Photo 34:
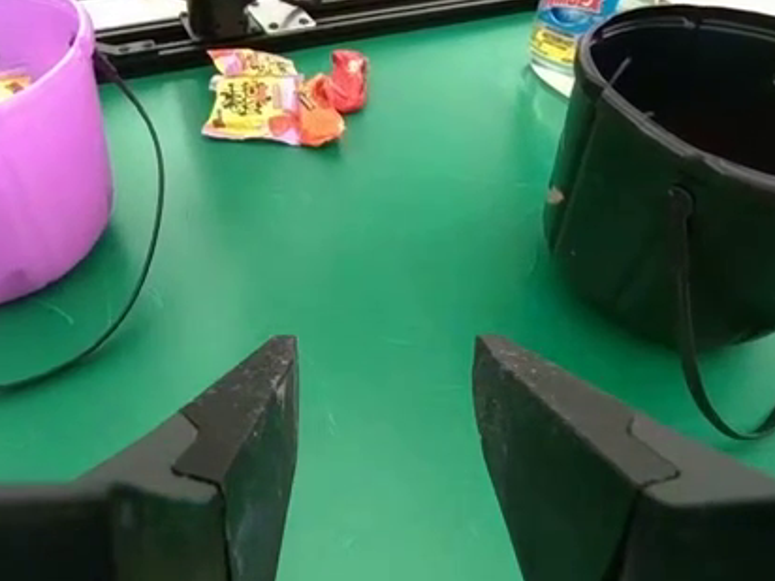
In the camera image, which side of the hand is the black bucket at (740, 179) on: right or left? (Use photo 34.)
Right

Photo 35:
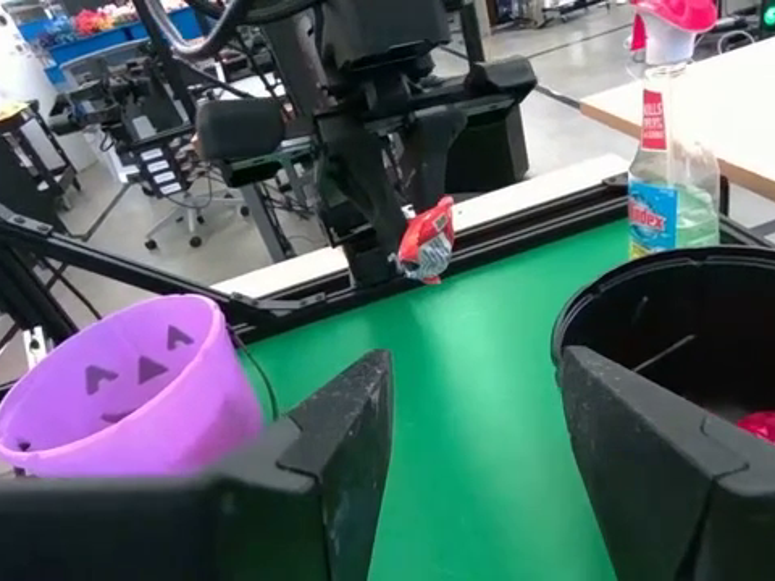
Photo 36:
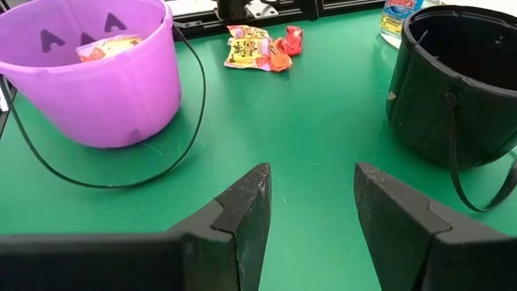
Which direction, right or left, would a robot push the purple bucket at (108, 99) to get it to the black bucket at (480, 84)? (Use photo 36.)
Right

